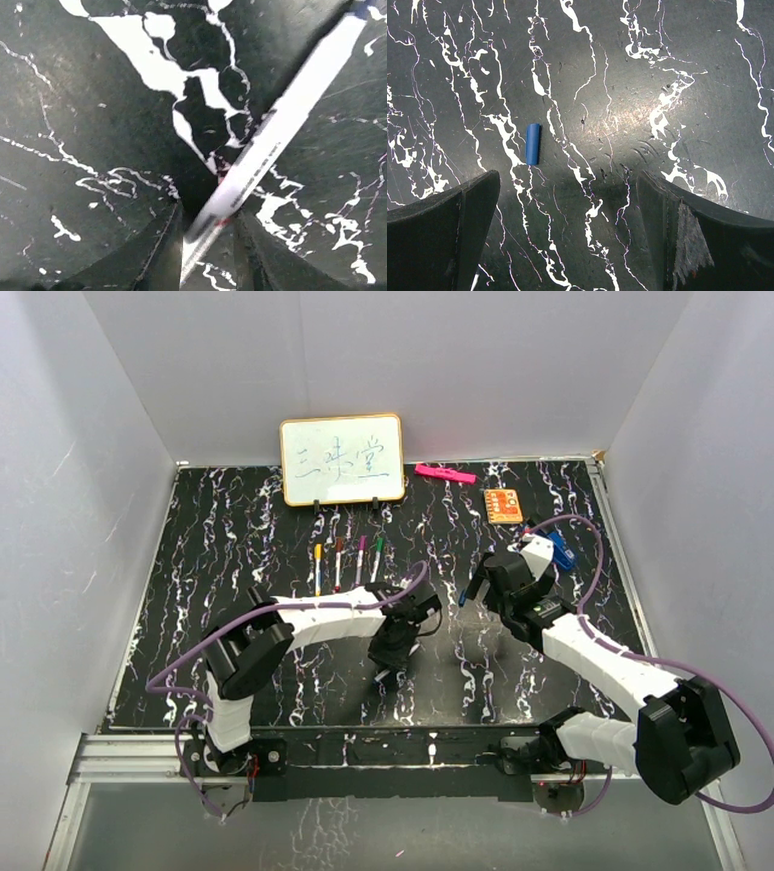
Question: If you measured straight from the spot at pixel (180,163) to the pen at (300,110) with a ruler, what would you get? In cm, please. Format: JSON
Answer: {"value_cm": 4.3}

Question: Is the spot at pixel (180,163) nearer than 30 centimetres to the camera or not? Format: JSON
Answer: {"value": true}

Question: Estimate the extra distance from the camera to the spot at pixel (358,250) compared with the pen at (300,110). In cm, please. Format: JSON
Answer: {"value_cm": 4.5}

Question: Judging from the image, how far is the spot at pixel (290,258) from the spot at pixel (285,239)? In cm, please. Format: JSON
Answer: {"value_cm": 7.0}

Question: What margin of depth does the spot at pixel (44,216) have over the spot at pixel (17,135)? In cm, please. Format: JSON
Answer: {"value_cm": 2.3}

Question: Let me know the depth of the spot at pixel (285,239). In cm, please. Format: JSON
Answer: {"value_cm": 15.8}

